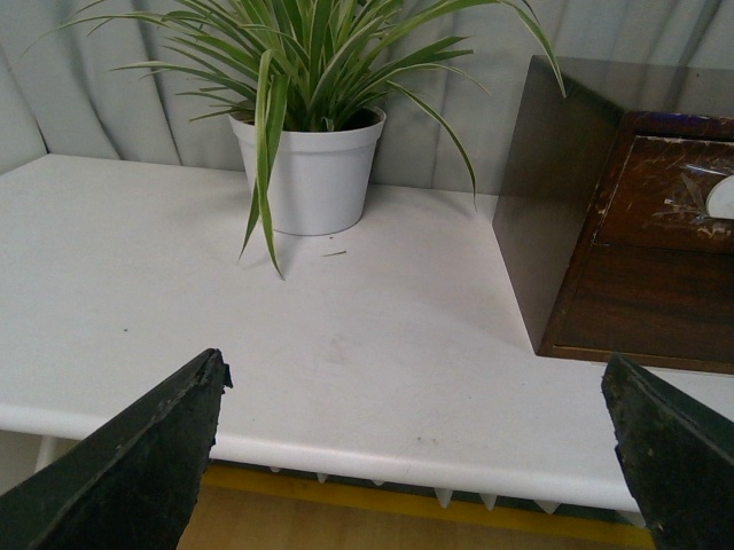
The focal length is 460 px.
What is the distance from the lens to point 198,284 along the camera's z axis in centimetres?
47.8

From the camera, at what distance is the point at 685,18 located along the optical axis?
52.6 cm

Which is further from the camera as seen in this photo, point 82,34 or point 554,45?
point 82,34

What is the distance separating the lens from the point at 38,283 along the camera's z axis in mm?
470

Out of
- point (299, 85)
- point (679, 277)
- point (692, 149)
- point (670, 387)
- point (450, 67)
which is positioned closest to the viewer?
point (670, 387)

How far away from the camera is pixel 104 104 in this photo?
689mm

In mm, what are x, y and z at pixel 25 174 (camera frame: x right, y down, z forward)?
(-535, -168, 712)

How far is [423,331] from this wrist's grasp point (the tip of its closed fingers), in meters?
0.332

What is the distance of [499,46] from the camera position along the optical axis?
578 millimetres

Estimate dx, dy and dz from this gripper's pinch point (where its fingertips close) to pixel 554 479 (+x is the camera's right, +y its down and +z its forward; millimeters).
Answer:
(115, 114, 202)

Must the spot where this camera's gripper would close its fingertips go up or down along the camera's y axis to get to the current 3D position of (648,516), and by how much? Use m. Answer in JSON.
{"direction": "down", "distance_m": 0.025}

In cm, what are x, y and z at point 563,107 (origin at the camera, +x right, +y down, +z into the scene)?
(17.0, -15.1, 39.2)

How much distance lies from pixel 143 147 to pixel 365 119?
386 millimetres

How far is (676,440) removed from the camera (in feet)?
0.253

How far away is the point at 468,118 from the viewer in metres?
0.633

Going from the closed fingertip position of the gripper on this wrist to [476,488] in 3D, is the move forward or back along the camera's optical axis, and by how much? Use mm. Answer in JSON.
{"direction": "forward", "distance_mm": 207}

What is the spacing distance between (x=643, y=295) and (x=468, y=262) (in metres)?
0.212

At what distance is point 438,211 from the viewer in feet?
2.157

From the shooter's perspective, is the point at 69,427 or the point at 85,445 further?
the point at 69,427

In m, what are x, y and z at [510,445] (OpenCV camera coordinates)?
(0.103, 0.117, 0.325)

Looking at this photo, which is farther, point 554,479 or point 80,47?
point 80,47

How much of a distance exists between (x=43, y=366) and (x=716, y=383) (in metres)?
0.562

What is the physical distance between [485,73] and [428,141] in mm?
115

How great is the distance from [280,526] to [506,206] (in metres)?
0.809

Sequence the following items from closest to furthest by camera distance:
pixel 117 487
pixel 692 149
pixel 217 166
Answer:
pixel 117 487 < pixel 692 149 < pixel 217 166

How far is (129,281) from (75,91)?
0.398 metres

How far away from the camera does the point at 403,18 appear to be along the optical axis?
1.773 feet
